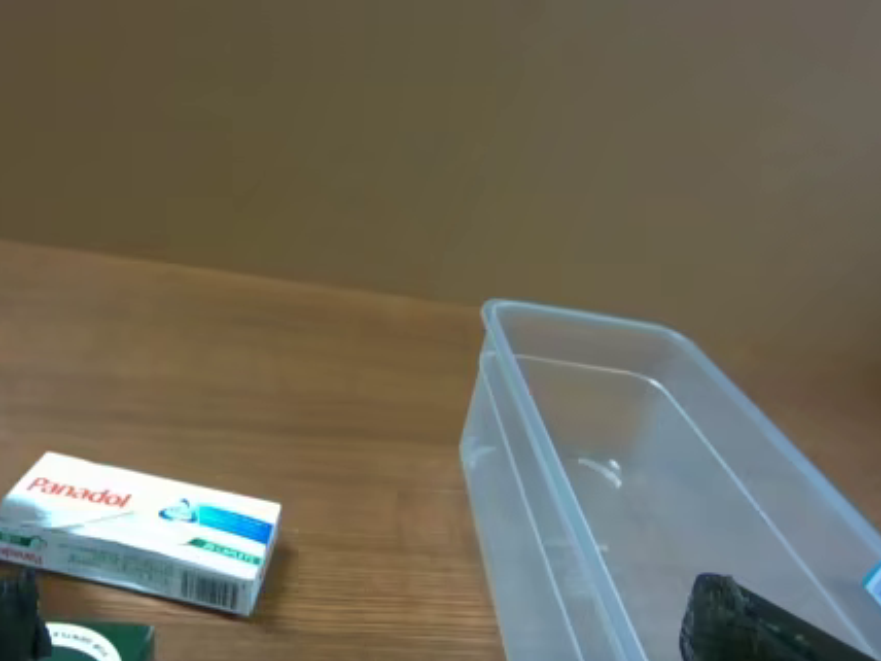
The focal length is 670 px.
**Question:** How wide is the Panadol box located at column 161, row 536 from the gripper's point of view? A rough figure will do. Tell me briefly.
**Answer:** I'd put it at 5 centimetres.

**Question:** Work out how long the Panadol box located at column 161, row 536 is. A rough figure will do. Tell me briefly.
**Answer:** 12 centimetres.

